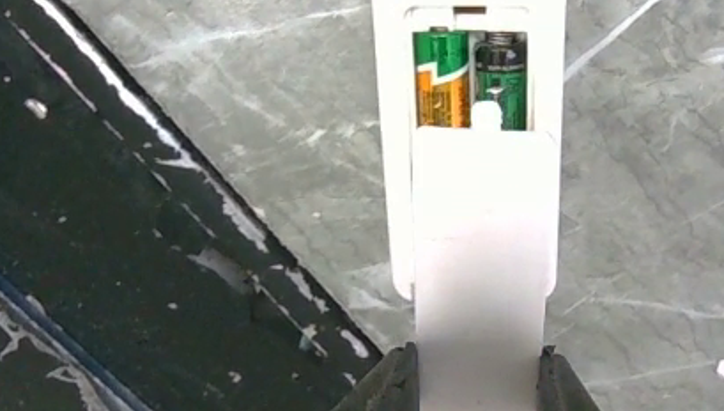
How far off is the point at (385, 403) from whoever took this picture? It's about 11.0 centimeters away.
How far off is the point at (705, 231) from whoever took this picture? It's about 16.8 centimeters away.
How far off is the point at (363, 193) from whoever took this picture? It's about 18.1 centimeters away.
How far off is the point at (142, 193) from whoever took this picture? It's about 19.0 centimeters away.
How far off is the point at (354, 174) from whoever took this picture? It's about 17.9 centimeters away.
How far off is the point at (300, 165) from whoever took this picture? It's about 18.1 centimeters away.
